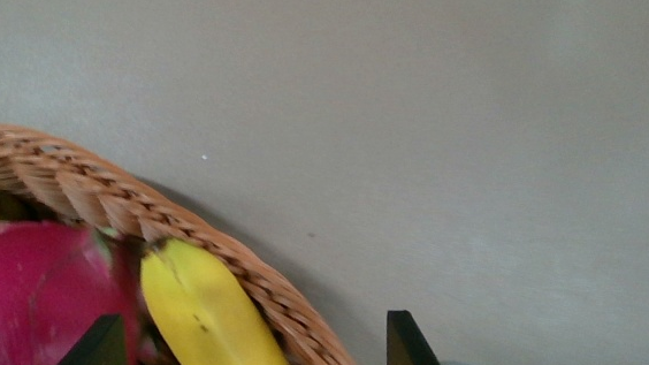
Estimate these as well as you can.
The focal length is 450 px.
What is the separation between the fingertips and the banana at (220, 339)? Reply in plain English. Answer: The gap between the jaw tips and the banana at (220, 339) is about 3.4 cm.
